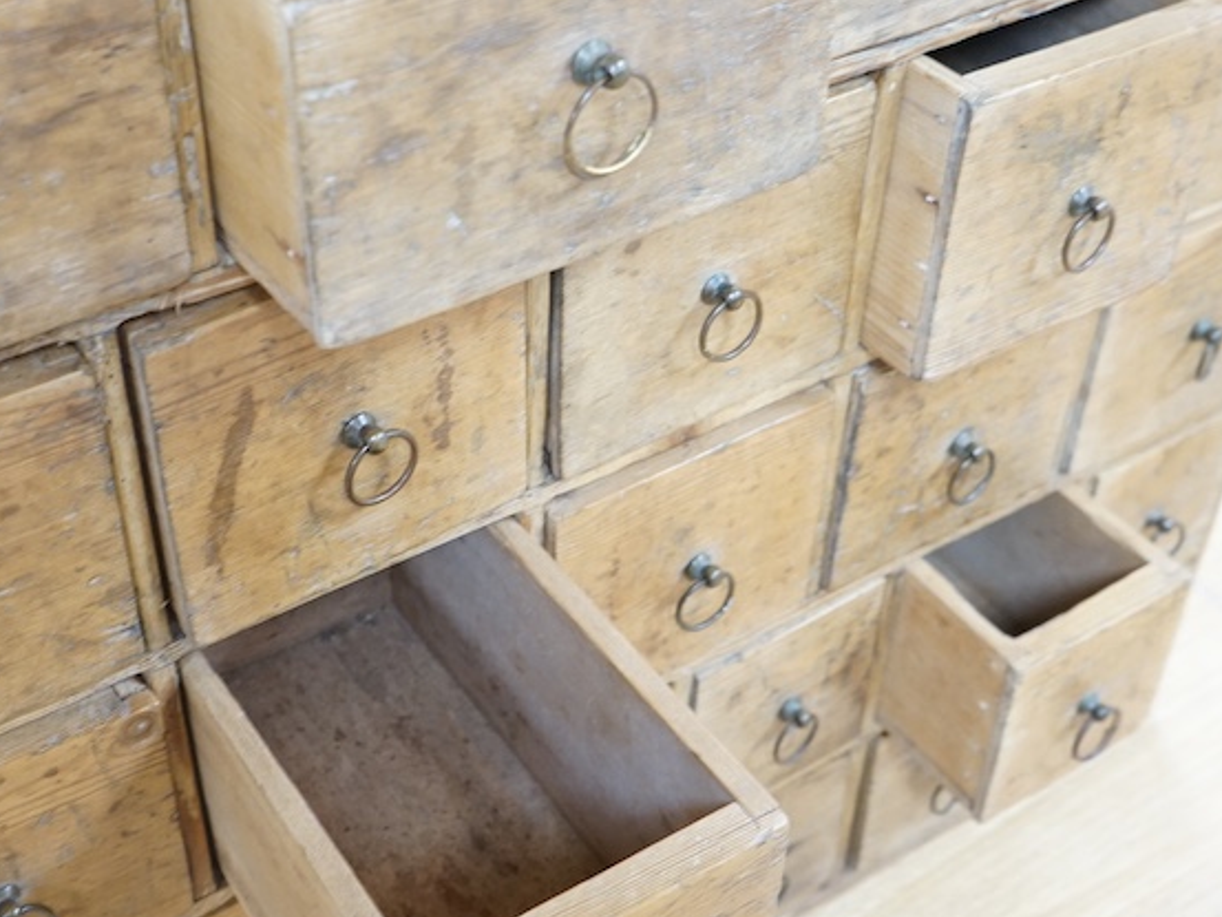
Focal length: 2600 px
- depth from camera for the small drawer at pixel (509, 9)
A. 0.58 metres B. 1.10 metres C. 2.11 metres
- A. 0.58 metres
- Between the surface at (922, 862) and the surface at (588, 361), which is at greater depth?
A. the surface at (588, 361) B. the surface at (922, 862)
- B. the surface at (922, 862)
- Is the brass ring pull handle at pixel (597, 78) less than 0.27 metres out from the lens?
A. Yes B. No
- B. No
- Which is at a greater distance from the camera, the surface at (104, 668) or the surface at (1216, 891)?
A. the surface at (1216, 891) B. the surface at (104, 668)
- A. the surface at (1216, 891)
